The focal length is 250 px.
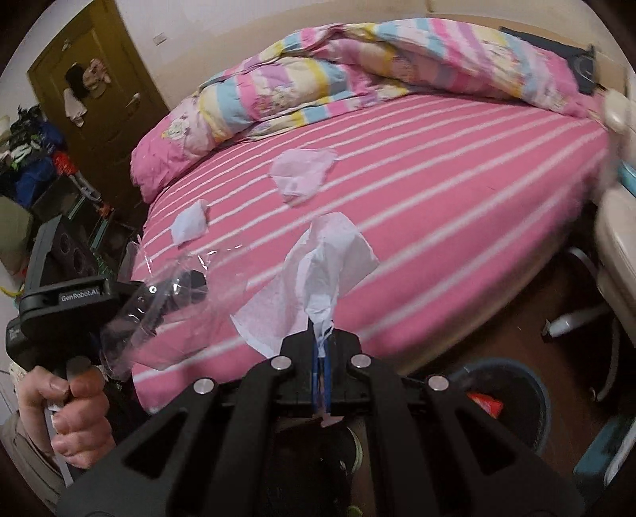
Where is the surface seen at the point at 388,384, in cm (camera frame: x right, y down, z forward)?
(2.2, 4.0, 6.6)

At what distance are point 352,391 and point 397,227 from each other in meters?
0.279

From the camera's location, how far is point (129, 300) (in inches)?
4.73

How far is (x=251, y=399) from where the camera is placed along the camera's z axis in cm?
6.1

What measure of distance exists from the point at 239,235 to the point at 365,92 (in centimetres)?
57.9

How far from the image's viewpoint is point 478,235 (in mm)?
299

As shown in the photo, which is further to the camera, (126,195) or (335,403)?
(126,195)

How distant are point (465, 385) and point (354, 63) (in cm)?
89.6

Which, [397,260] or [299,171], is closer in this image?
[397,260]

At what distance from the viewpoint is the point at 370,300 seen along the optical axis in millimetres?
297

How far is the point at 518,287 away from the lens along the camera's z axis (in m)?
0.424

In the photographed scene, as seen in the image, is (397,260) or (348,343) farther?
(397,260)

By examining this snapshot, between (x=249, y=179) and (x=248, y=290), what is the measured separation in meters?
0.298

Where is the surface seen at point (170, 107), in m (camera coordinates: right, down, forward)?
(-1.064, -1.066, 1.282)

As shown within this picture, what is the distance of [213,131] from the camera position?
64.6 centimetres

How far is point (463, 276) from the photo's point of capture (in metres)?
0.302

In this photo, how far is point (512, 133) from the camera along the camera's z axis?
15.05 inches
